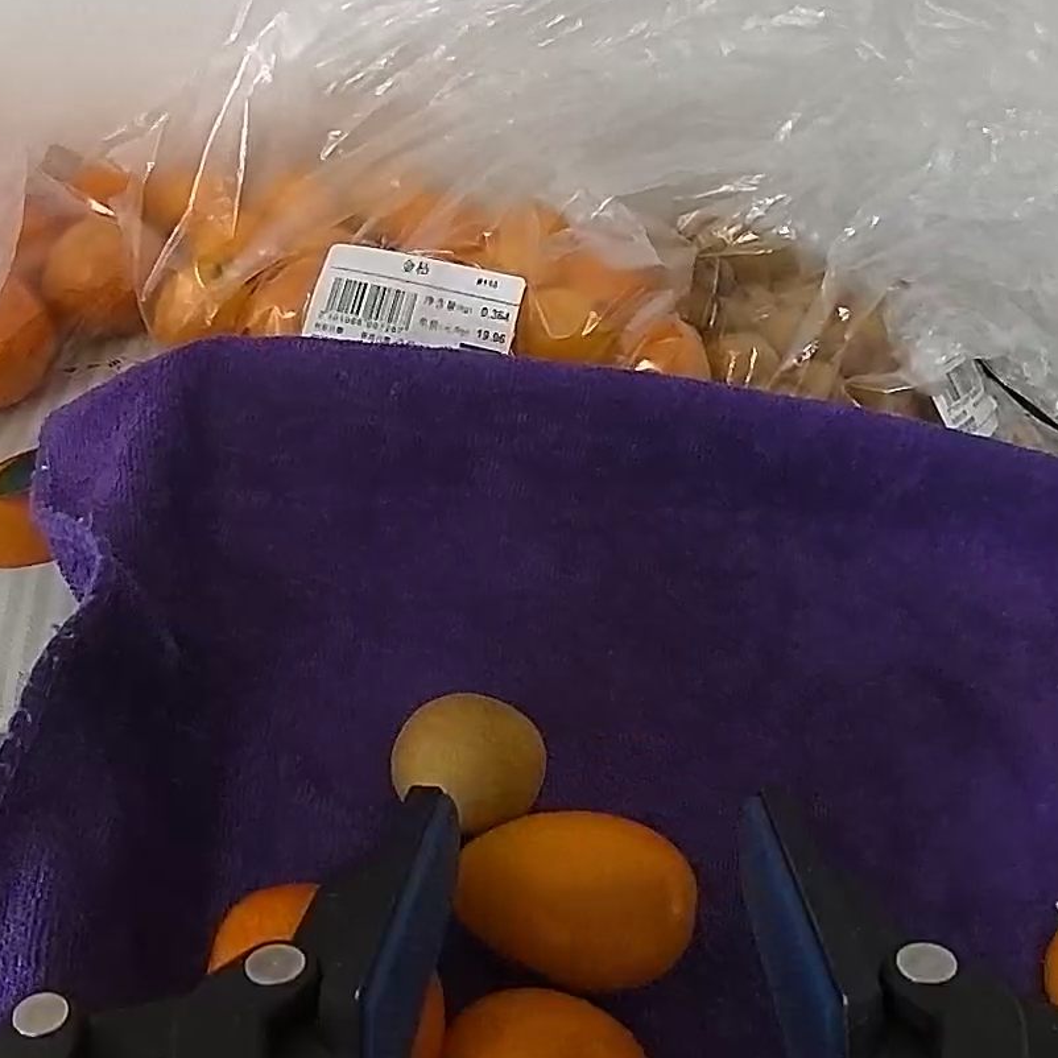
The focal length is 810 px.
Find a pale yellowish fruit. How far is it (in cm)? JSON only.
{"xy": [468, 760], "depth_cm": 13.8}
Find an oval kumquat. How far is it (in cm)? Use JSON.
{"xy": [577, 899], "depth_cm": 12.2}
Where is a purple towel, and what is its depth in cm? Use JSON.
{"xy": [680, 586], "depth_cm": 19.7}
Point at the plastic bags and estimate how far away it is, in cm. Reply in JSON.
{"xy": [614, 85], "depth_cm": 21.4}
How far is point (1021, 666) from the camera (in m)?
0.214
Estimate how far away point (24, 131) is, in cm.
19.3
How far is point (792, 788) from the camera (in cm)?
17.4
